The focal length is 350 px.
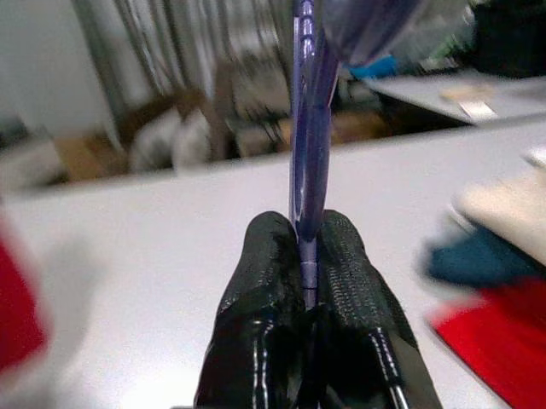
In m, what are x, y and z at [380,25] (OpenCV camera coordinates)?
(0.019, -0.031, 0.061)

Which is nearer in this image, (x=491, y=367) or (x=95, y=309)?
(x=491, y=367)

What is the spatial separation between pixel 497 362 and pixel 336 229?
0.828ft

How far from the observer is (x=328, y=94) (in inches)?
2.63

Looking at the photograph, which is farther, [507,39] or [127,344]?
[507,39]

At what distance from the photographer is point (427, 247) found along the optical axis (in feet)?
1.24

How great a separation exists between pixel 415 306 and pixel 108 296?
0.30 m

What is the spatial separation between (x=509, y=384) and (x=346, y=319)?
0.835 feet

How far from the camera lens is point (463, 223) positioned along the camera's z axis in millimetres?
404

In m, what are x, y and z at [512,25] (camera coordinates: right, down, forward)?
(0.650, -0.480, 0.939)

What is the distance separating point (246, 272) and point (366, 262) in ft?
0.08

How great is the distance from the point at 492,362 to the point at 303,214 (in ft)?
0.84

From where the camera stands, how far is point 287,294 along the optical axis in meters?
0.06

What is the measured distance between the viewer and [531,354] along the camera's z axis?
0.25 m

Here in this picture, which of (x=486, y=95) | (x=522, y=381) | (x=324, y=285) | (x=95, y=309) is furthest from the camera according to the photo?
(x=486, y=95)

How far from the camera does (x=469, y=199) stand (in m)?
0.39

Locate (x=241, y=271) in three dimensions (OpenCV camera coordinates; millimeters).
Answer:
(-6, 14, 69)

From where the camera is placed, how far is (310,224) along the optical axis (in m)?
0.08

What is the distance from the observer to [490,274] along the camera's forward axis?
31.2 cm

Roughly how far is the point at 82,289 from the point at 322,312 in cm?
39.1

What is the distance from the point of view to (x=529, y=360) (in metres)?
0.25

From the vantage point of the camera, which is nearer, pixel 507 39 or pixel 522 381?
pixel 522 381

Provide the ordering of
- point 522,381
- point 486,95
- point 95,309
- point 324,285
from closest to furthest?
point 324,285
point 522,381
point 95,309
point 486,95
